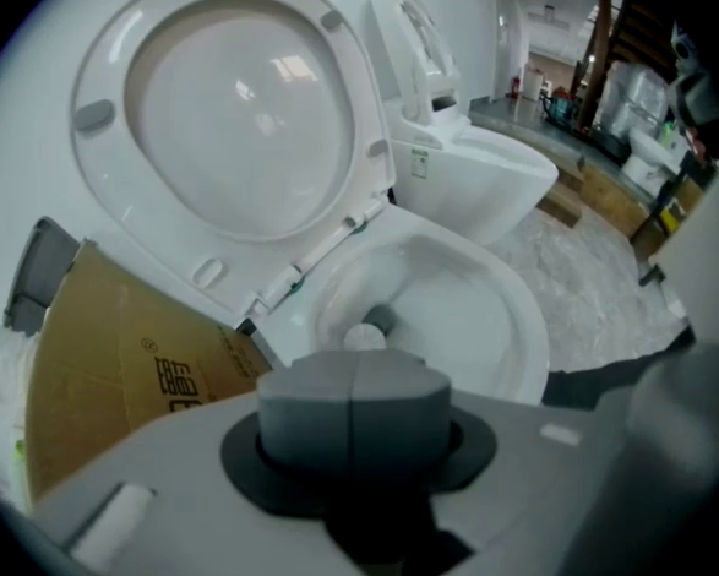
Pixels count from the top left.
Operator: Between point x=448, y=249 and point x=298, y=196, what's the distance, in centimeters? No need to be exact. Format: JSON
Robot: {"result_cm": 26}
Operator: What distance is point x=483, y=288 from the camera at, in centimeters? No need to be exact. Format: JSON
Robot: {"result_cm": 29}
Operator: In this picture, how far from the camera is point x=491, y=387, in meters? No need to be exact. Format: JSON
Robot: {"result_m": 0.24}
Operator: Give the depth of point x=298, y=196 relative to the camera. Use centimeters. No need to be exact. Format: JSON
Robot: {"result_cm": 23}
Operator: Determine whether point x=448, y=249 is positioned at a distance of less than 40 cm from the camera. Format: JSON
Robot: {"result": true}
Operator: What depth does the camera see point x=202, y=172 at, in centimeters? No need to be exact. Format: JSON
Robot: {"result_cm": 13}
